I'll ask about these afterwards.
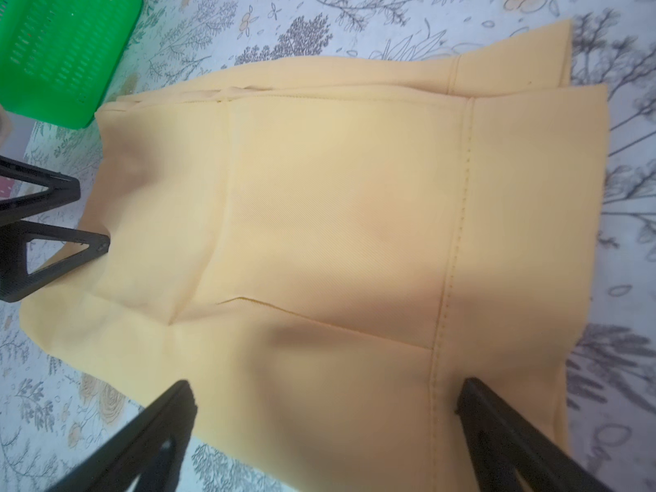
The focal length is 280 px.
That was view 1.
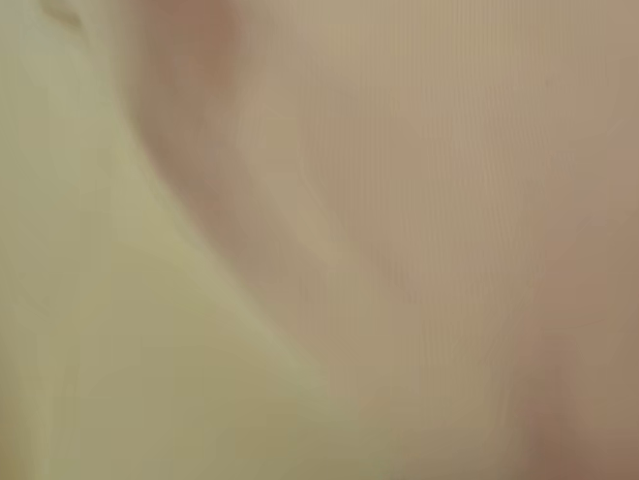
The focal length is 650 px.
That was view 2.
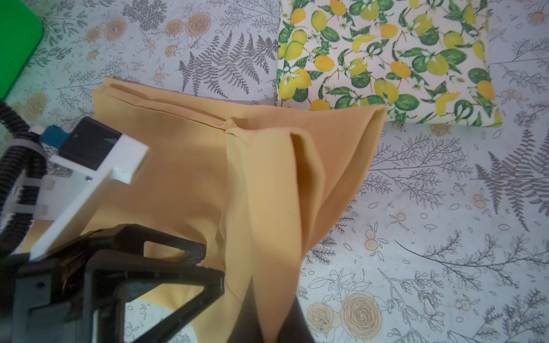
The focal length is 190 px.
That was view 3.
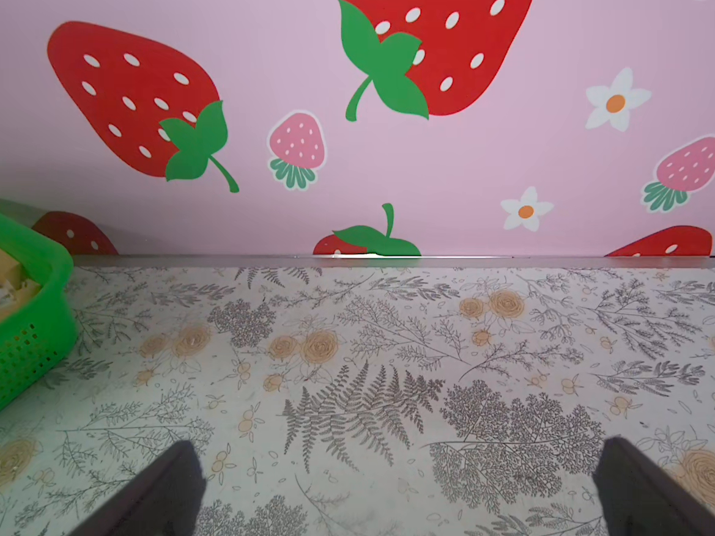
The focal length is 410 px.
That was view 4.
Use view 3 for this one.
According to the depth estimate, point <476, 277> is 19.2 cm from the camera.
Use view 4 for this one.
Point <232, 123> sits 47.4 cm from the camera.
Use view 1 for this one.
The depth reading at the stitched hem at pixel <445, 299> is 10.8 cm.
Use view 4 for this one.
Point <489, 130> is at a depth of 43.0 cm.
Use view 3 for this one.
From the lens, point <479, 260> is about 19.4 cm away.
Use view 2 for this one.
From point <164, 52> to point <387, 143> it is 3.6 cm.
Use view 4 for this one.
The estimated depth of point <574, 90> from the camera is 38.7 cm.
